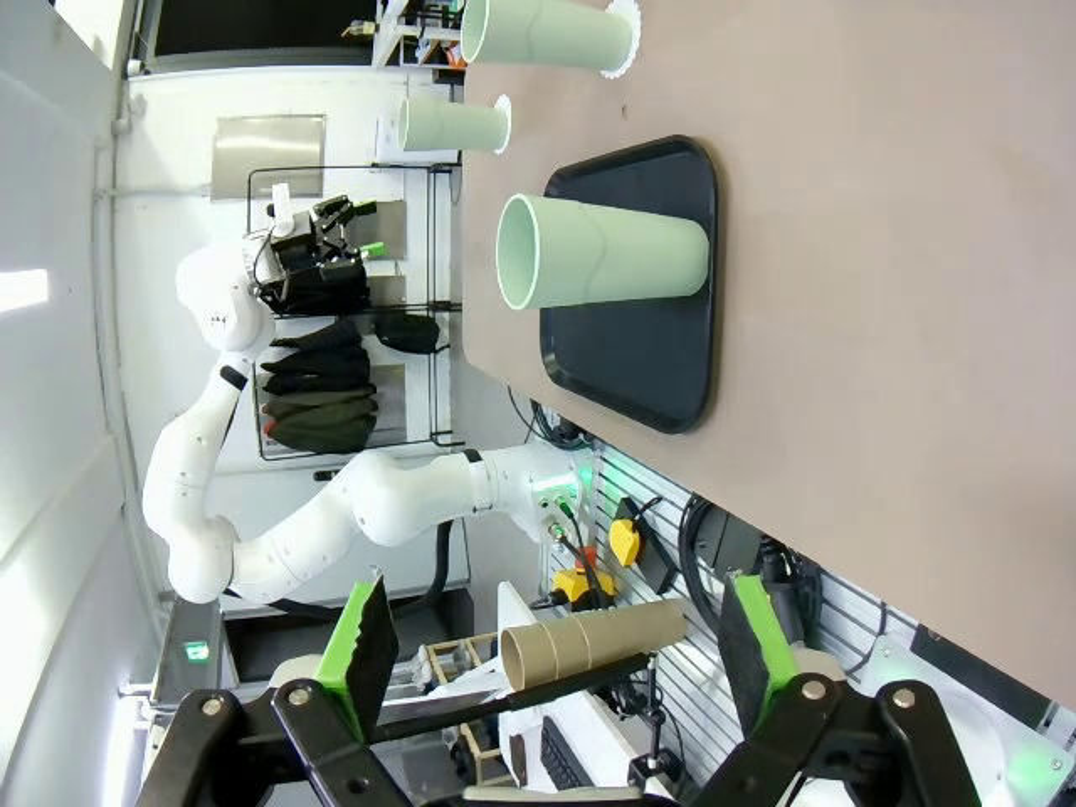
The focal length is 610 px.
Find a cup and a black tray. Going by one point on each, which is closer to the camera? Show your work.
Cup: at (565, 253), depth ≈ 41.1 cm
Black tray: at (636, 357), depth ≈ 59.3 cm
Comparison: 41.1 < 59.3
Closer to the camera: cup
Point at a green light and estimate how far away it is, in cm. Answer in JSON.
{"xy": [195, 651], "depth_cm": 400.3}
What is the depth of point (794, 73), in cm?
35.3
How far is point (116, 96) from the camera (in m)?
3.33
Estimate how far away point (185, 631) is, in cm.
410.7
